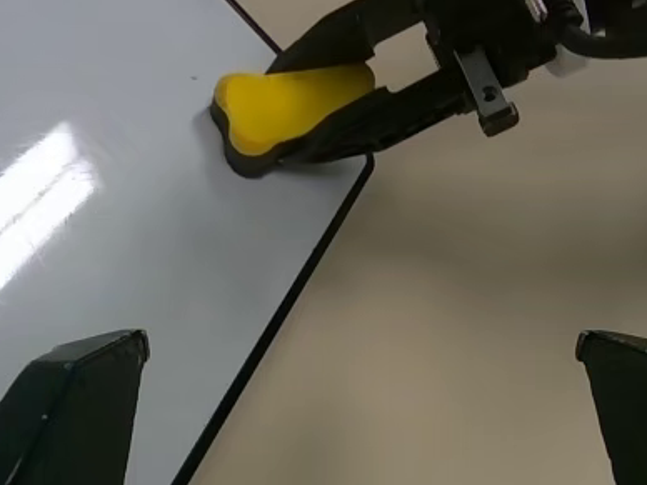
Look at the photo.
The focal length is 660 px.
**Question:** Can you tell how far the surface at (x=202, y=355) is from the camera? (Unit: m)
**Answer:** 0.216 meters

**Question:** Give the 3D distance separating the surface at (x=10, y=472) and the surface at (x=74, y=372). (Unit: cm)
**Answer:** 1.6 centimeters

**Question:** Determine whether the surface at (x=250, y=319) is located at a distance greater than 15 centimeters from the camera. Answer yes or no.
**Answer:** Yes

